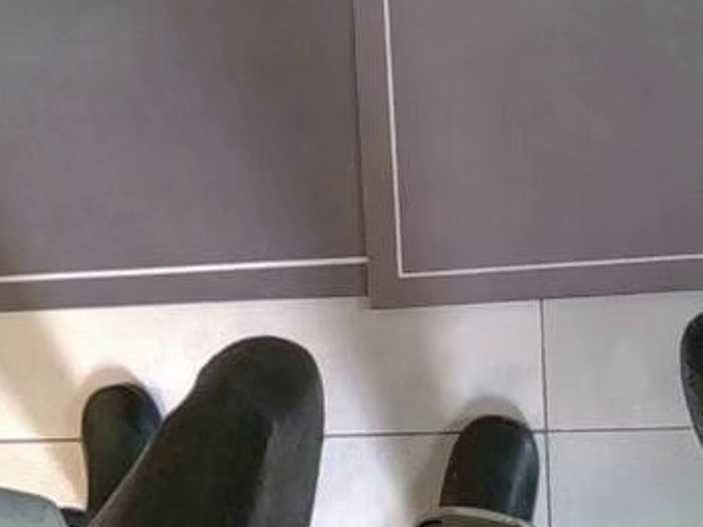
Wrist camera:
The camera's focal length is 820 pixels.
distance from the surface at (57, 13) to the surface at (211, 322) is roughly 276 millimeters
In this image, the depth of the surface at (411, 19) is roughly 610 millimeters.
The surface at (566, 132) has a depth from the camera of 587 millimeters.
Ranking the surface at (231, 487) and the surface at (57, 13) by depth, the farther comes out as the surface at (57, 13).
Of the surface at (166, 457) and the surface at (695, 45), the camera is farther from the surface at (695, 45).
